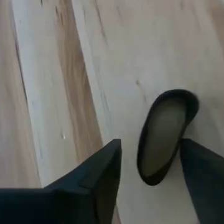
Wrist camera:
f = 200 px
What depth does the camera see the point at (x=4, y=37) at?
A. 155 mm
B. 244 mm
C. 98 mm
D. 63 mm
A. 155 mm
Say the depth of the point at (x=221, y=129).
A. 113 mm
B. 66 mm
A. 113 mm
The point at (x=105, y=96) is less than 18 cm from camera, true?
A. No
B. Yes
B. Yes
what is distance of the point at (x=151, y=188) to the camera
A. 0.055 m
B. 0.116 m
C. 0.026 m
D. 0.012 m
B. 0.116 m
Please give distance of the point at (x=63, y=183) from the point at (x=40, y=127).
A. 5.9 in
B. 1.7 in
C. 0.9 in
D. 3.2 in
D. 3.2 in
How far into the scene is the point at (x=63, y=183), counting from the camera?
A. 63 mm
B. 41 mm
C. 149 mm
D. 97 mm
A. 63 mm
